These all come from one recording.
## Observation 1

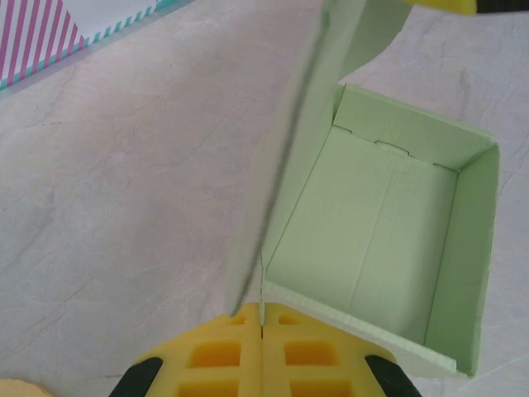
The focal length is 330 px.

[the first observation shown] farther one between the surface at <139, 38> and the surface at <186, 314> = surface at <139, 38>
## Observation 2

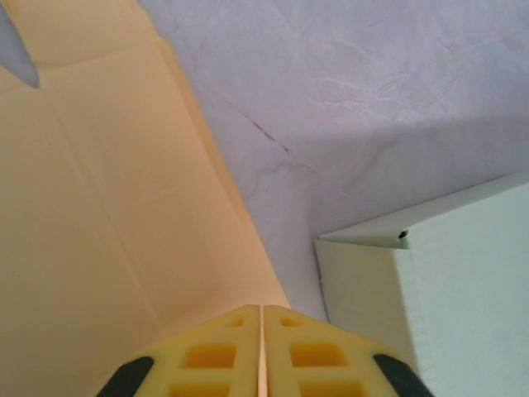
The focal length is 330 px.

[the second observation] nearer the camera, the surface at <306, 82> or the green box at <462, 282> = green box at <462, 282>
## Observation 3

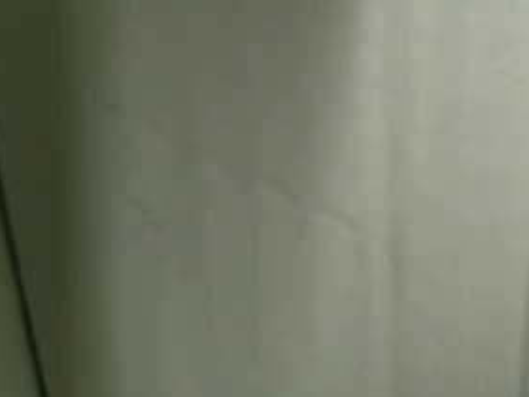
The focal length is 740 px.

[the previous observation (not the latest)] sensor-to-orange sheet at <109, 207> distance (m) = 0.095
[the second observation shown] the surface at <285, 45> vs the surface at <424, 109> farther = surface at <424, 109>
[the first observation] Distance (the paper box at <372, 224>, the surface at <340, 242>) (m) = 0.028
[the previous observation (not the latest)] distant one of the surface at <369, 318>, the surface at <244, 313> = surface at <369, 318>
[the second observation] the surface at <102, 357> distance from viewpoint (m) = 0.092
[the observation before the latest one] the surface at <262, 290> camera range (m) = 0.116
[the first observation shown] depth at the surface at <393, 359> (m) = 0.062
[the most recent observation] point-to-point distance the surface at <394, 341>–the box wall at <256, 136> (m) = 0.020
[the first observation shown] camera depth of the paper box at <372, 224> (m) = 0.222
